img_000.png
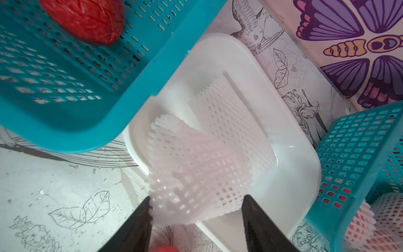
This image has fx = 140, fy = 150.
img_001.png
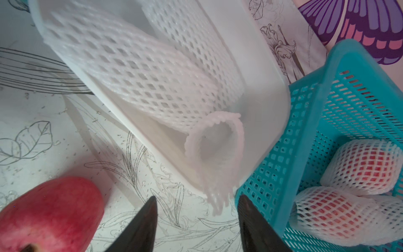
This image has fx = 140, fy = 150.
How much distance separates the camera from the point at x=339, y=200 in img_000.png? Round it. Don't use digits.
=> seventeen centimetres
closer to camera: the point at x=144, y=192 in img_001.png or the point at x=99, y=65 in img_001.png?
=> the point at x=99, y=65 in img_001.png
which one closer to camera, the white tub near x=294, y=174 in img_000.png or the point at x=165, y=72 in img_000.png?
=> the point at x=165, y=72 in img_000.png
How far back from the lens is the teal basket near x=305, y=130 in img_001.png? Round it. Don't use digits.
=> thirteen centimetres
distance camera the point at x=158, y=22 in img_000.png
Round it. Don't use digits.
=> nineteen centimetres
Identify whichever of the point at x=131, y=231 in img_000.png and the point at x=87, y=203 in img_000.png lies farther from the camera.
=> the point at x=87, y=203 in img_000.png
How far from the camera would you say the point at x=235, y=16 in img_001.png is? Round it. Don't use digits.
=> sixteen centimetres
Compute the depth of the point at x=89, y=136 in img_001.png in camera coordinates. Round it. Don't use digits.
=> seventeen centimetres
